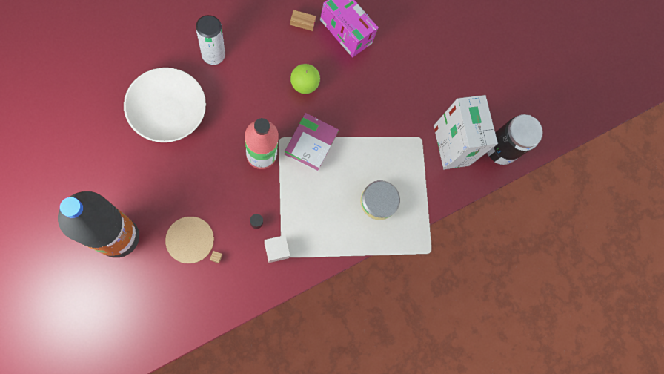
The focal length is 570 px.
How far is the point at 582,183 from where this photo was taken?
236.6 cm

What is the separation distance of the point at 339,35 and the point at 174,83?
39.8cm

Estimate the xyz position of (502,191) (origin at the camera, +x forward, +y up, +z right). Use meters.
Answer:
(2.312, -0.020, 0.696)

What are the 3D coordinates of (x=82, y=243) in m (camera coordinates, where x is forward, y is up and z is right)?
(0.970, -0.096, -0.428)

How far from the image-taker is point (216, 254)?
1.19 metres

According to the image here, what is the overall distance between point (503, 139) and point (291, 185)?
479mm

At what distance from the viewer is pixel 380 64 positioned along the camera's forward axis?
136.0cm

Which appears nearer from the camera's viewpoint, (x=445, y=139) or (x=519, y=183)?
(x=445, y=139)

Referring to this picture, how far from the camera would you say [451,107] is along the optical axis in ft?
3.99

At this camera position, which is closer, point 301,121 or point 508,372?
point 301,121

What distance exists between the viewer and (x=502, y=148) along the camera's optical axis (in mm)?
1260

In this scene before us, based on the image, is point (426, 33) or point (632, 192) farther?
point (632, 192)

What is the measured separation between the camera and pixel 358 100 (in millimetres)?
1331

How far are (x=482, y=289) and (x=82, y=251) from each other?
1.53 meters

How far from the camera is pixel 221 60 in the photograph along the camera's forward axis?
1.30m

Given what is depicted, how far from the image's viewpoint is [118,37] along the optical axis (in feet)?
4.25

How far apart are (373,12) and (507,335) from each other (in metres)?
1.39

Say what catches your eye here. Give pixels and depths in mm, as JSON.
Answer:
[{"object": "box", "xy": [311, 142], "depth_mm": 1255}, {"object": "can", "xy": [210, 39], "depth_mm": 1190}, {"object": "cube", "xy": [276, 248], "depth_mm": 1179}, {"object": "jar", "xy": [516, 139], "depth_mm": 1207}]
